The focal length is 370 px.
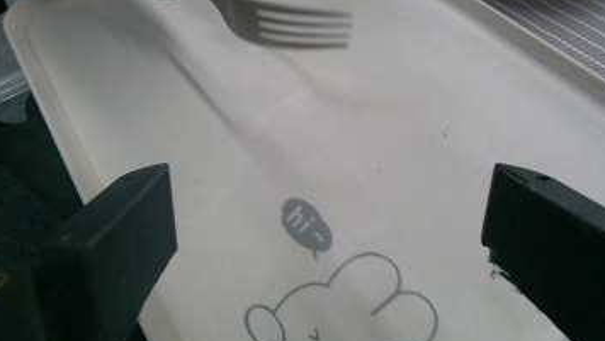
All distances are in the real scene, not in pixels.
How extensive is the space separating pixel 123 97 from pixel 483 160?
0.22 metres

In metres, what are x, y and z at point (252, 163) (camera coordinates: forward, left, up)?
(0.203, 0.028, 0.004)

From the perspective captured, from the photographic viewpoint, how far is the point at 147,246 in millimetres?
82

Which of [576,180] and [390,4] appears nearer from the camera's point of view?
[576,180]

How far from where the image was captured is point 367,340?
161 mm

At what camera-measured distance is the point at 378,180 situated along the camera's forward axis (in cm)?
19.6

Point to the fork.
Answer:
(293, 26)

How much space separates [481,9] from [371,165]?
136 millimetres

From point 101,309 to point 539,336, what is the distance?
0.17m

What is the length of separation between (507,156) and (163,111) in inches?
7.79

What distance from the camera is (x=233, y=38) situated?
249mm

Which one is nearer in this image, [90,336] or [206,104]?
[90,336]

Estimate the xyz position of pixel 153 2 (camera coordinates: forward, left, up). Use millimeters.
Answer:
(269, 111, 126)

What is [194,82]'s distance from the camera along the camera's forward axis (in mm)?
232

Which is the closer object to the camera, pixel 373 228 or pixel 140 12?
pixel 373 228

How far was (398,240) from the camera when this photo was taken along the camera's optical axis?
0.18 meters

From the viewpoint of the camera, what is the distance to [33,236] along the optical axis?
0.607 ft

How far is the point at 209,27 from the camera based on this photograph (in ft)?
0.83
